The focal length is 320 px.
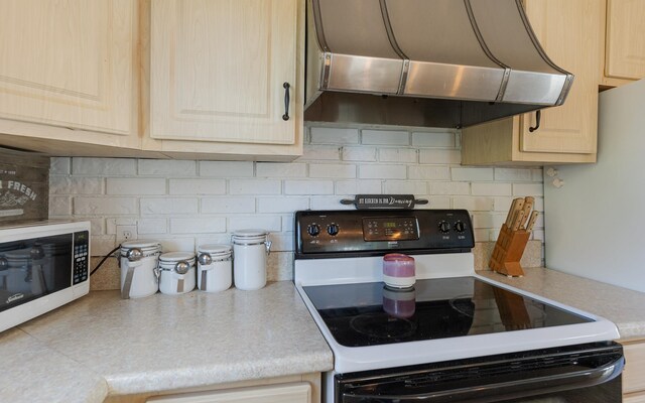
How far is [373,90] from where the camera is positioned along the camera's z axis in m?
0.89

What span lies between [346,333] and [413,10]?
1.00 meters

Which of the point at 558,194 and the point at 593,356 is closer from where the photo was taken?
the point at 593,356

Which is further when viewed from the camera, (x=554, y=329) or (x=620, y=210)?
(x=620, y=210)

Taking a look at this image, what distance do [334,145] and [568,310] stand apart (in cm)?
102

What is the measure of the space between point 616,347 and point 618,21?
126 centimetres

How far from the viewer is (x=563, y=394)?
0.85 metres

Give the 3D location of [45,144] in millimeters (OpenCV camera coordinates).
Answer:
(-785, -162, 915)

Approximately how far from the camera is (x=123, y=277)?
3.65ft

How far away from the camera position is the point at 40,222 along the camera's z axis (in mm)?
1017

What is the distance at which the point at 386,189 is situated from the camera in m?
1.48

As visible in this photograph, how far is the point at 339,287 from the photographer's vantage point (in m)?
1.26

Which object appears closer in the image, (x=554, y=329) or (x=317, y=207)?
(x=554, y=329)

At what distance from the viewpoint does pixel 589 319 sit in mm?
929

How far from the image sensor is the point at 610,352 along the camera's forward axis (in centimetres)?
86

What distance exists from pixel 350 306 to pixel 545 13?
1.33 m

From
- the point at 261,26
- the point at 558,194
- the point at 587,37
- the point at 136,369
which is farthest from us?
the point at 558,194

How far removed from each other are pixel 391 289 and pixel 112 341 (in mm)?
893

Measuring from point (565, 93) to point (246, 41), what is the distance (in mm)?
1007

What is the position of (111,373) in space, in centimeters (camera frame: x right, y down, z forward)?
(-42, 34, 65)

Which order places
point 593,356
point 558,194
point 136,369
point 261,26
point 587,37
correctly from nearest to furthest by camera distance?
1. point 136,369
2. point 593,356
3. point 261,26
4. point 587,37
5. point 558,194

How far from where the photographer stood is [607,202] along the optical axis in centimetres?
132

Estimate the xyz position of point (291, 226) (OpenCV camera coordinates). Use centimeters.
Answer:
(-13, 11, 138)
